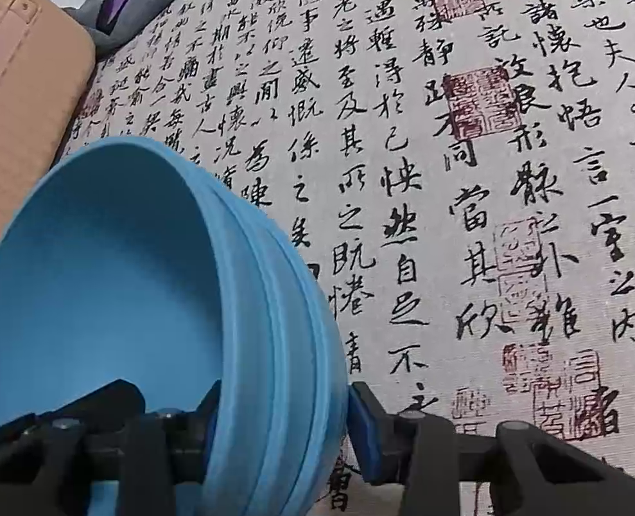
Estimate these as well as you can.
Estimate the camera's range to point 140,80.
Point 140,80 sits about 43.2 centimeters away.
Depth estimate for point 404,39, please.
The depth is 29.4 centimeters.
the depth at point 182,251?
It's about 17.1 centimeters away.
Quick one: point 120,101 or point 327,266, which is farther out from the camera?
It's point 120,101.
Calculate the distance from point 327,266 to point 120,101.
It's about 31.4 centimeters.
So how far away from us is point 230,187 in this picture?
The depth is 30.7 centimeters.
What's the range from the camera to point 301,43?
About 34.0 centimeters from the camera.
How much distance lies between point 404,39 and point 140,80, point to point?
Roughly 27.4 centimeters.
